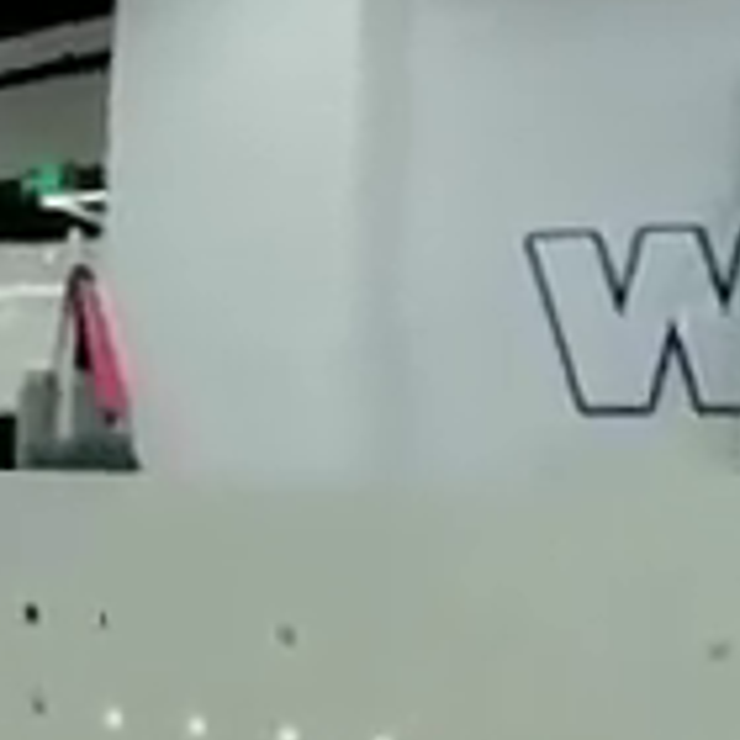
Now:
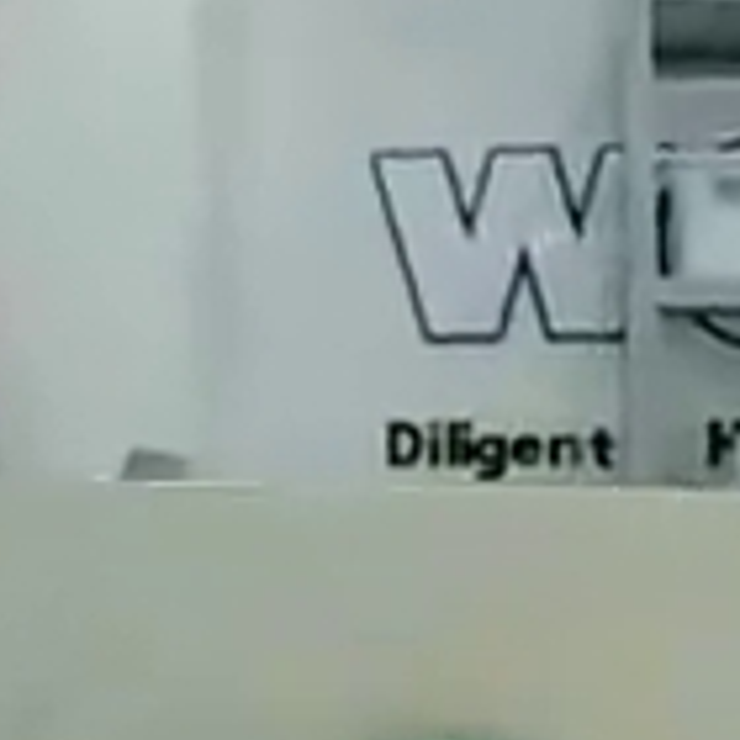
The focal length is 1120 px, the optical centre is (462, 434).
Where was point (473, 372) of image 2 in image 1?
[626, 443]
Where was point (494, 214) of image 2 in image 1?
[644, 290]
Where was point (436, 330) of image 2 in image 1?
[590, 403]
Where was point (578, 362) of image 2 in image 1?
[727, 433]
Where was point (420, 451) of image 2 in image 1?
hidden
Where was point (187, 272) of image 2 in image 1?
[353, 346]
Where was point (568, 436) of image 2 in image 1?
hidden
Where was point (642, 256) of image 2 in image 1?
out of view
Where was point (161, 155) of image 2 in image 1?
[326, 236]
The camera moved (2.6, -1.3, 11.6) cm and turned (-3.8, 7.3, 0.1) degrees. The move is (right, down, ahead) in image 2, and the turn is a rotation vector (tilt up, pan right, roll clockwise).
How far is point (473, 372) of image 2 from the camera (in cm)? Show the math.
Match in image 1: (626, 443)
Lens distortion: small
Corrected for the turn = (626, 443) rotated by (3.8, -7.3, -0.1) degrees = (482, 369)
Shift in x = 482 - 473 = 9 px, too small to triangulate
Depth by eye ~ 256.8 cm
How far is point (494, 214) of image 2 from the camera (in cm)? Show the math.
Match in image 1: (644, 290)
Lens distortion: small
Corrected for the turn = (644, 290) rotated by (3.8, -7.3, -0.1) degrees = (501, 216)
Shift in x = 501 - 494 = 7 px, too small to triangulate
Depth by eye ~ 254.3 cm
